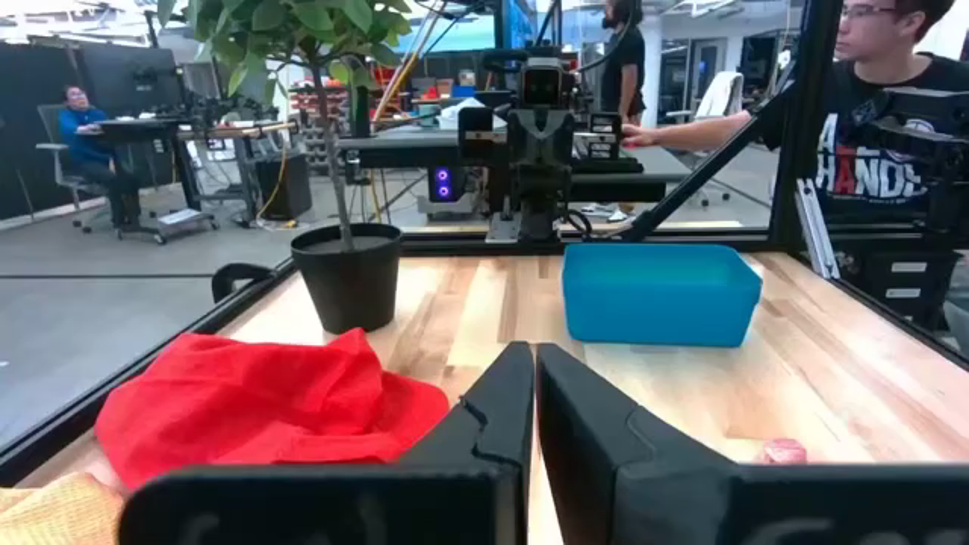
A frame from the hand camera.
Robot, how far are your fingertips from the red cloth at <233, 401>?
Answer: The separation between the fingertips and the red cloth at <233, 401> measures 11.9 inches.
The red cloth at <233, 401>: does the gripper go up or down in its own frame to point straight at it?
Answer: For pointing at the red cloth at <233, 401>, the required vertical shift in the gripper's frame is down.
